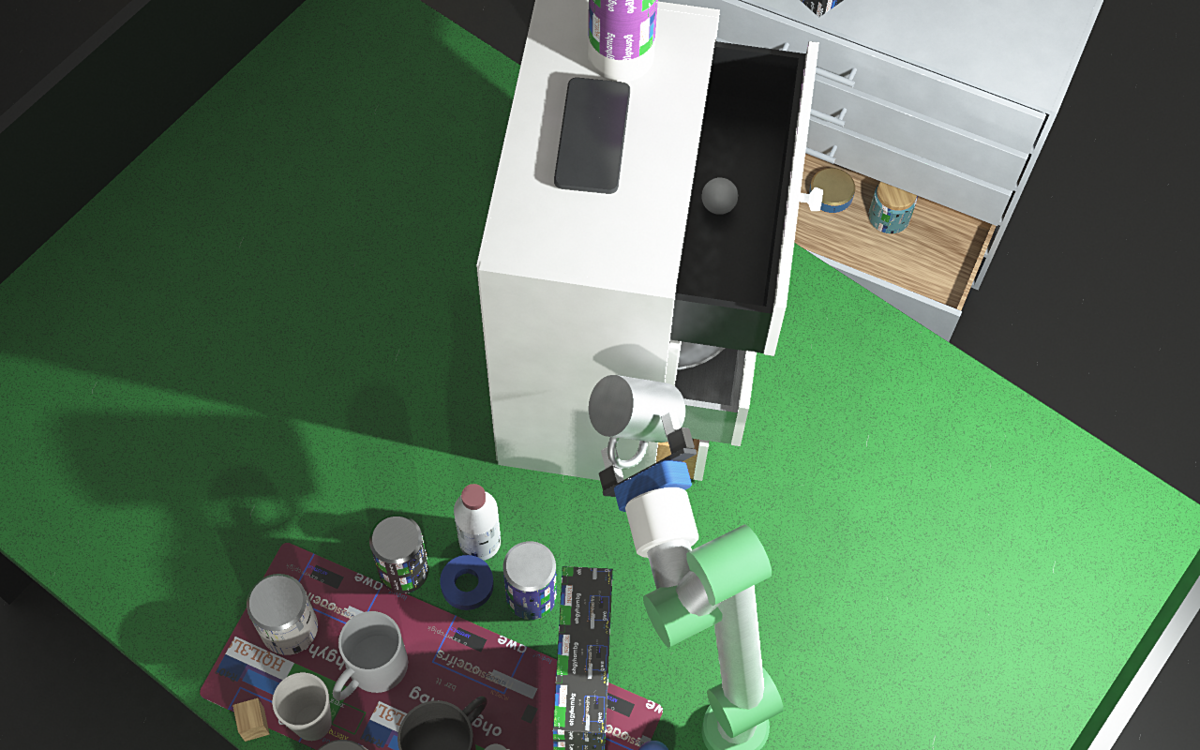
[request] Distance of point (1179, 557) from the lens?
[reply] Its depth is about 2.22 m.
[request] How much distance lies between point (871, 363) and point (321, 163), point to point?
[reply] 0.86 m or so.
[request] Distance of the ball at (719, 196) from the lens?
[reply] The depth is 1.94 m.
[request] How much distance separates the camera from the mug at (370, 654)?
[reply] The mug at (370, 654) sits about 2.14 m away.
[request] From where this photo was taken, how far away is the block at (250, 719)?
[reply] Depth: 2.06 m.
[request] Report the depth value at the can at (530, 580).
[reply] Looks like 2.07 m.
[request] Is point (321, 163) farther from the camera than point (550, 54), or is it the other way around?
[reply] That would be point (321, 163).
